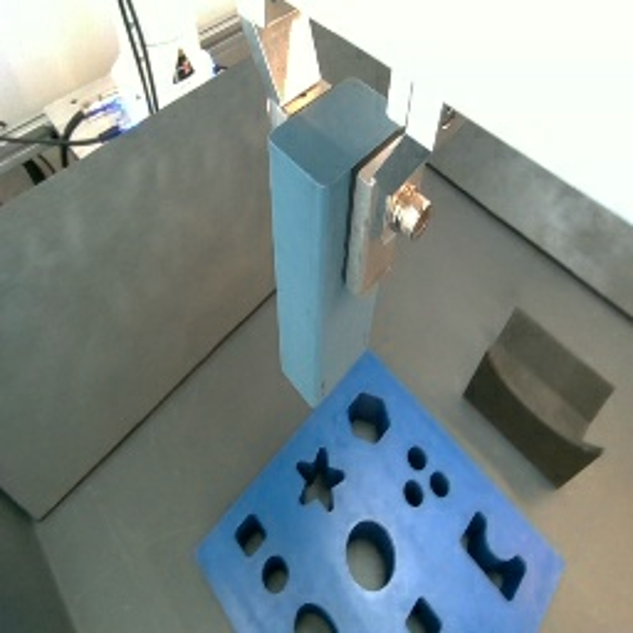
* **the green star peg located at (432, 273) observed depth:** not in frame
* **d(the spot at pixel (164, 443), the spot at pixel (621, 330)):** 57.9 cm
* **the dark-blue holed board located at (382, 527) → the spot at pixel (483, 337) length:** 24.9 cm
